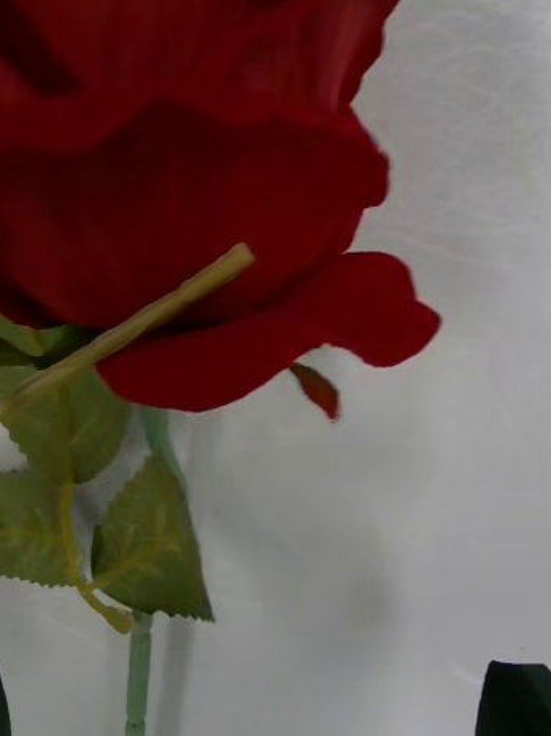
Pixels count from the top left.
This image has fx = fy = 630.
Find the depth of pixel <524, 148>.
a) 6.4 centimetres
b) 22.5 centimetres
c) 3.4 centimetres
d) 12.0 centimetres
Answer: d)
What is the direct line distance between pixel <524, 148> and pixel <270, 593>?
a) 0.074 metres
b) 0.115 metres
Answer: b)
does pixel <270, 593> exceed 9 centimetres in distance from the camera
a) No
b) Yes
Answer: b)
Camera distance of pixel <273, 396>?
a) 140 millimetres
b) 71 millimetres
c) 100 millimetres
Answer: a)
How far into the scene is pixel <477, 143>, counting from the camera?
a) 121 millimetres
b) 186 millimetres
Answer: a)
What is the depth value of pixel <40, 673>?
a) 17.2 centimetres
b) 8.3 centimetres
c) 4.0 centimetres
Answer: a)
